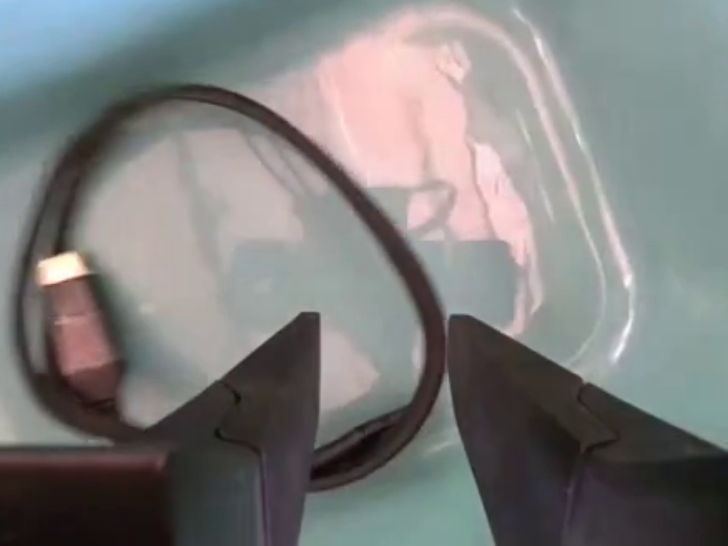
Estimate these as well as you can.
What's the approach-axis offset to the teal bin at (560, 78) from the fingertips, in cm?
About 8.7 centimetres
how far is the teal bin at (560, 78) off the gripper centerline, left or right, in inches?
Right by 2.4 inches
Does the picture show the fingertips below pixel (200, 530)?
No
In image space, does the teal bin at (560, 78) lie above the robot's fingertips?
Yes
